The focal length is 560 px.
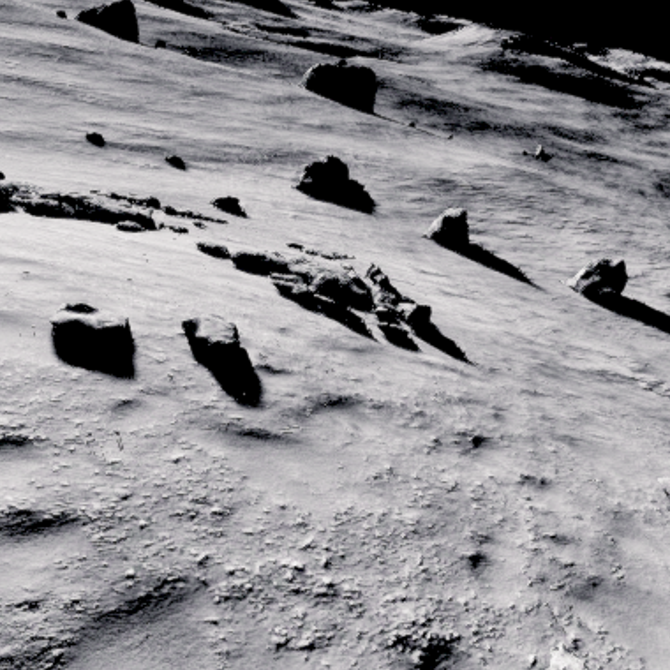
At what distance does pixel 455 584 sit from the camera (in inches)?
210

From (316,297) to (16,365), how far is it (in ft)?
24.9

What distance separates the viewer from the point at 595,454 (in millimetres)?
9376

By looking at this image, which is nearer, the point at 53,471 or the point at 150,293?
the point at 53,471

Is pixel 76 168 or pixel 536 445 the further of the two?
pixel 76 168

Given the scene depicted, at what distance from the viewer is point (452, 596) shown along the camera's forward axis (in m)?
5.18

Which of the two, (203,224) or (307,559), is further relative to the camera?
(203,224)

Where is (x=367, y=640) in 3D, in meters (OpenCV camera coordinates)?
(0.28, 2.37, 4.50)

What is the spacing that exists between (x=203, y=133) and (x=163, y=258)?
136ft

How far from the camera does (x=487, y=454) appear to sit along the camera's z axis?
8.02 meters

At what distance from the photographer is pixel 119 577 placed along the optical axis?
443cm

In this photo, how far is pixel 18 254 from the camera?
1047cm

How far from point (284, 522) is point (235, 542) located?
55 cm

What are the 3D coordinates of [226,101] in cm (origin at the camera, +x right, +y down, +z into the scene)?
(-1245, -2775, 6762)

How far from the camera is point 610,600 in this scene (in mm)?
5681

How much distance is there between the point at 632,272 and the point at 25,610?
37.0 m

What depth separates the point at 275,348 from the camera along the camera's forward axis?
31.1 ft

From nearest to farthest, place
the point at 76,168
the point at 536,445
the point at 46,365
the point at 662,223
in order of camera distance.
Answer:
the point at 46,365 → the point at 536,445 → the point at 76,168 → the point at 662,223

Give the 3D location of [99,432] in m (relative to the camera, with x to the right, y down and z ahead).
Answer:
(-2.29, 0.95, 5.97)

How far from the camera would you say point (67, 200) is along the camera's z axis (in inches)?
668

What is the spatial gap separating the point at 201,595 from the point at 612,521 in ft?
17.8

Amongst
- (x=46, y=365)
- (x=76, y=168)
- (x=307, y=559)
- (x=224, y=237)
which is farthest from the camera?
(x=76, y=168)

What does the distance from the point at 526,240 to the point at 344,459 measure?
108ft
